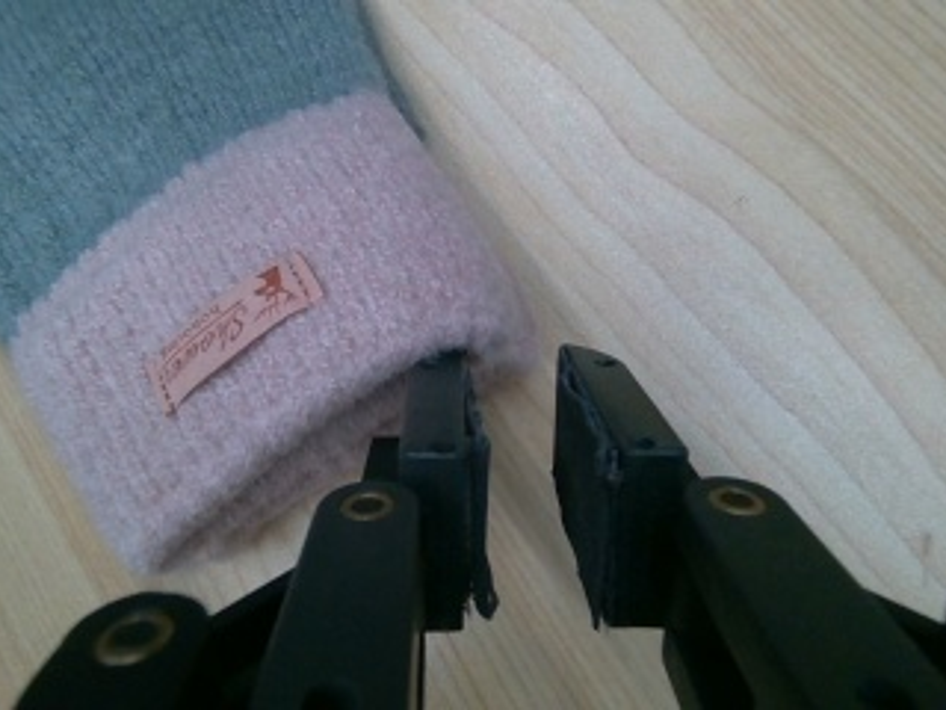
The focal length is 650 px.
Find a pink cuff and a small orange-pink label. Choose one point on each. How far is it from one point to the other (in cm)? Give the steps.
Pink cuff: pixel (326, 187), depth ≈ 12.5 cm
Small orange-pink label: pixel (276, 291), depth ≈ 11.8 cm
Gap in the image plane ≈ 2.2 cm
Depth gap = 12.5 − 11.8 = 0.7 cm
Straight-line distance = √(gap in the image plane² + depth gap²) = √(2.2² + 0.7²) = 2.3 cm
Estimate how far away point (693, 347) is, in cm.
13.2
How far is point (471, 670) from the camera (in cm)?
12.3
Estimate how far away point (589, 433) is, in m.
0.081
